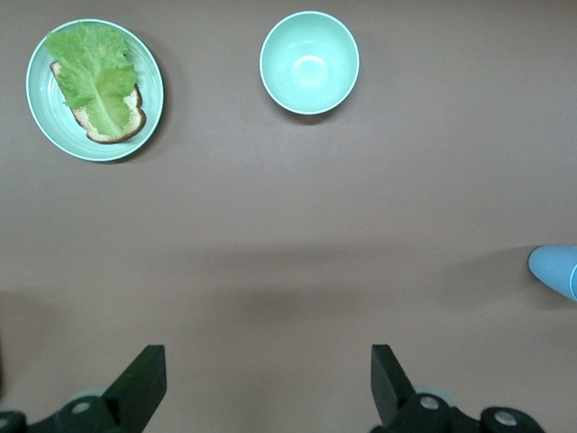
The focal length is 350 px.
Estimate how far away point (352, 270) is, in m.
0.562
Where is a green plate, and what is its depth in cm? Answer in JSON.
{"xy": [55, 119], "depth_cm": 52.1}
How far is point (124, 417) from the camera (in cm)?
11.5
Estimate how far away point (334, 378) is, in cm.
58.6
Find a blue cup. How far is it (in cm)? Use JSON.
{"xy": [552, 262], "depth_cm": 50.3}
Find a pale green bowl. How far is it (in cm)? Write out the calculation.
Position in the image: (309, 53)
Edge pixels: (260, 62), (359, 62)
Span in the image = 359 - 260 = 99 px
Real span: about 13.6 cm
Depth = focal length * real span / span in the image = 350 * 13.6 / 99 = 48.1 cm
